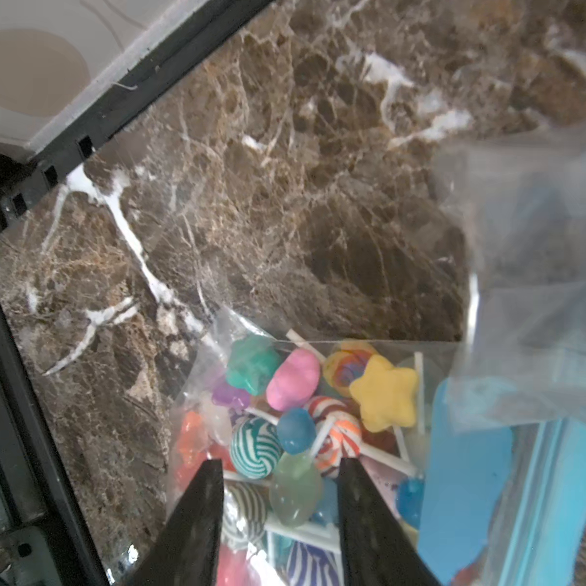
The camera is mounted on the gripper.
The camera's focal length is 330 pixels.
Along the approach axis only, how far from the fingertips to the ziploc bag @ (219, 355) in inches? Roughly is fine.
2 inches
Which way should I jog the tool to line it up with the ziploc bag @ (219, 355), left or right?
[A] right
[B] left
B
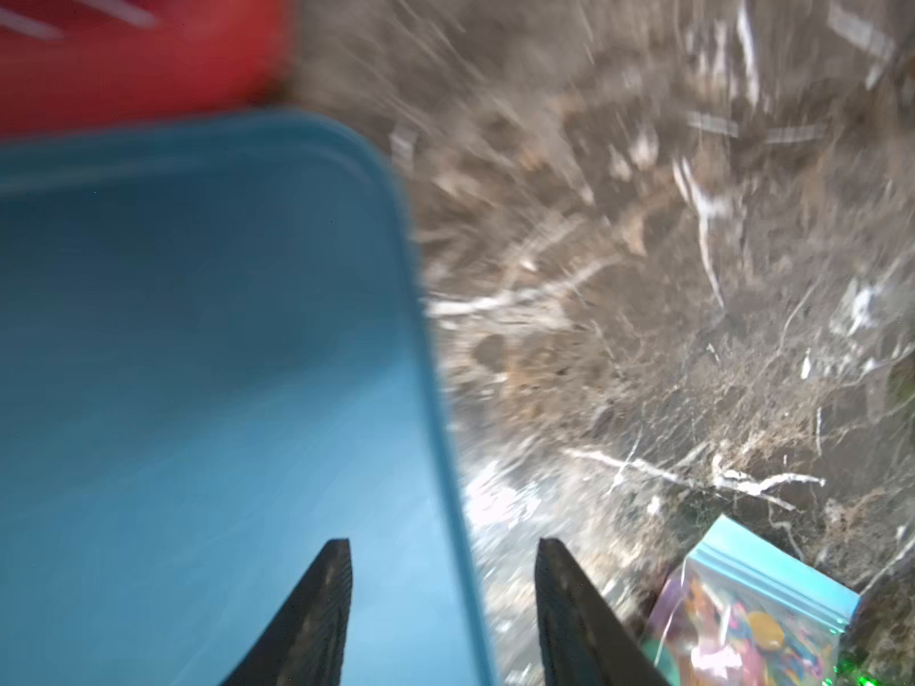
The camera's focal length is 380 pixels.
Along the approach axis only, how far from the fingertips to the blue tray @ (137, 357) in inches? Roughly is fine.
2 inches
Which way should I jog the tool to line it up with the blue tray @ (137, 357), left or right?
[A] left
[B] right
A
